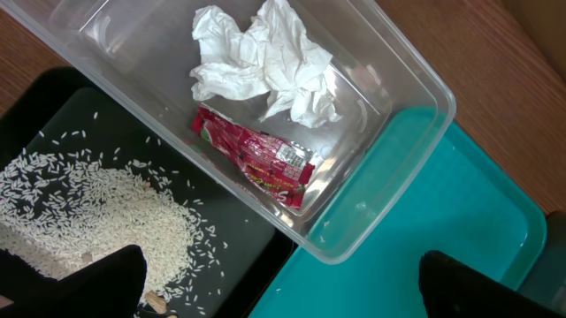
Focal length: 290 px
Please report the left/right offset of the red wrapper seen at [271, 162] from the gripper. I need it in cm.
=> 1.3 centimeters left
vertical offset of the white napkin seen at [263, 60] from the tool axis in the tool frame? I need it in cm.
=> 3.9 centimeters up
What is the distance that the fingertips are from the tray seen at [464, 215]? I need it in cm.
=> 38.2 centimeters
